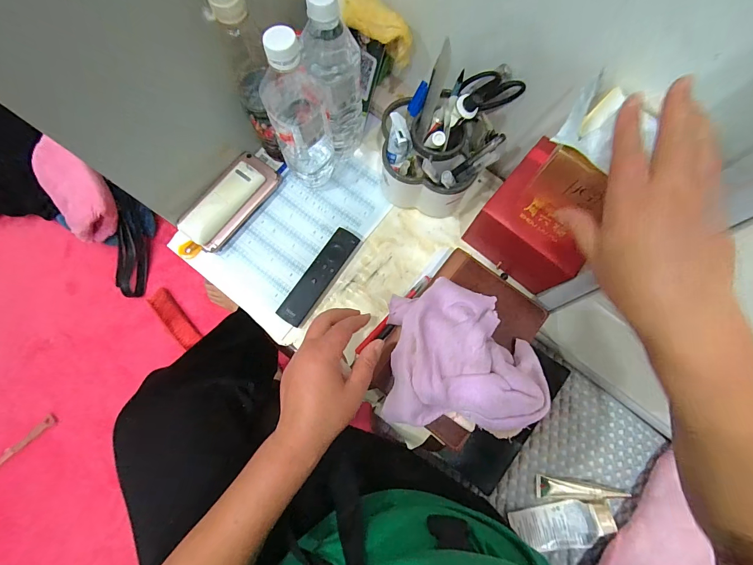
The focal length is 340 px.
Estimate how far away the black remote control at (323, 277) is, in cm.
47.7
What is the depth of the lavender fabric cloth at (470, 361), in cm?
38.6
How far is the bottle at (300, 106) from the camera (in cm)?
40.6
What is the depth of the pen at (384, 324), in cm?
46.4
